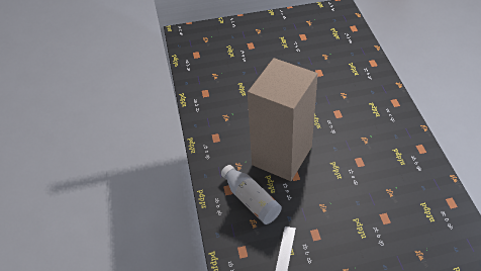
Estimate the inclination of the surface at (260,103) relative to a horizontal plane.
Around 90 deg

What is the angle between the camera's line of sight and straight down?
Around 40 deg

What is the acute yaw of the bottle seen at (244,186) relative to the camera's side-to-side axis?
Around 50 deg

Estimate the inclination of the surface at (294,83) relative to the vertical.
Around 90 deg

